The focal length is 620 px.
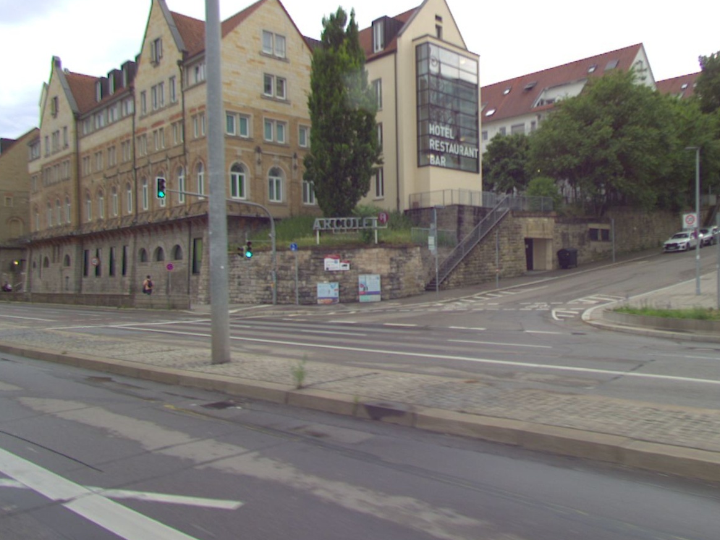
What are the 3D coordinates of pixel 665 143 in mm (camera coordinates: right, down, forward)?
(24418, -9819, 47439)

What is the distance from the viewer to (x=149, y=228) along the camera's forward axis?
46.6 m

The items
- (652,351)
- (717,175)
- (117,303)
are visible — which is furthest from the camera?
(717,175)

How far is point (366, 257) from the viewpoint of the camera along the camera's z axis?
107ft

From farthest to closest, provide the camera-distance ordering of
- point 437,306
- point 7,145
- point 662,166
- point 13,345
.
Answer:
point 7,145 > point 662,166 > point 437,306 > point 13,345

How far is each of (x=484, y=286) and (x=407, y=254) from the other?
585cm

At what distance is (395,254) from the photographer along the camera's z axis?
3286 centimetres

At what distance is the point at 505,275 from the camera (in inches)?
1554

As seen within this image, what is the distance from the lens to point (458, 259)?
36.8 metres

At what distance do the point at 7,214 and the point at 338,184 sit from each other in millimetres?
60731

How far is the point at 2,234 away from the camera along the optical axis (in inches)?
3153

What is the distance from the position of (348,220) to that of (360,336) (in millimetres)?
22259

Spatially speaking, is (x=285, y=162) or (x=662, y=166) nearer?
(x=285, y=162)

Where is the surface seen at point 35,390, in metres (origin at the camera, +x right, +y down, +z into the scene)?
(-4.58, 1.67, 9.17)

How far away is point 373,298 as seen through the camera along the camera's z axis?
3226cm

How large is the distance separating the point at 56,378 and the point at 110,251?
44.6 metres

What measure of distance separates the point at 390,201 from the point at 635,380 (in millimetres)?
34370

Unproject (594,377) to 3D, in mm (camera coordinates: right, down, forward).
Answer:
(3607, 1609, 9180)

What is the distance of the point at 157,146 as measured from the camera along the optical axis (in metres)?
46.3

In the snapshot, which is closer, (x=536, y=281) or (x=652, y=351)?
(x=652, y=351)

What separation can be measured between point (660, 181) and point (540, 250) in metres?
19.7

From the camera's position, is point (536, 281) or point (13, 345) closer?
point (13, 345)

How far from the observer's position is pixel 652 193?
47433 mm
